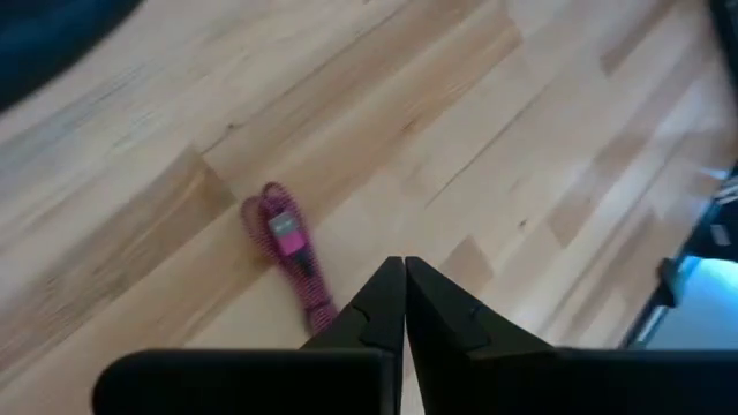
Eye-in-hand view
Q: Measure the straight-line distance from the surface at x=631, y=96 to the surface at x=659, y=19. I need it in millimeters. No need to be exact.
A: 96
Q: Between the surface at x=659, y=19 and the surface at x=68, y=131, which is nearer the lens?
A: surface at x=68, y=131
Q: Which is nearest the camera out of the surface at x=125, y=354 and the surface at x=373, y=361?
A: surface at x=373, y=361
